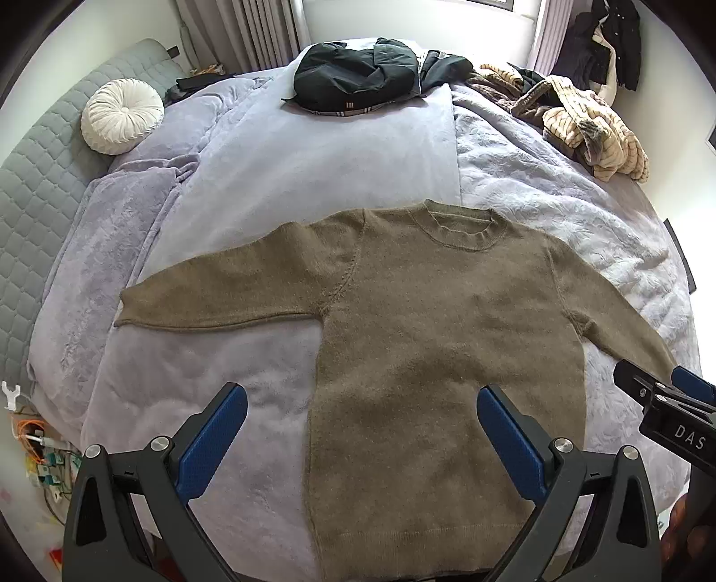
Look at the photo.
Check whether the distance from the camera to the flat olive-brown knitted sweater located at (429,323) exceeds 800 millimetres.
no

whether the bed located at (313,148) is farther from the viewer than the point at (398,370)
yes

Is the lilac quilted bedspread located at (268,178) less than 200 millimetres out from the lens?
no

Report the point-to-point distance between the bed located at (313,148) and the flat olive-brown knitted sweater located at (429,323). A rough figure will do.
I get 436 millimetres.

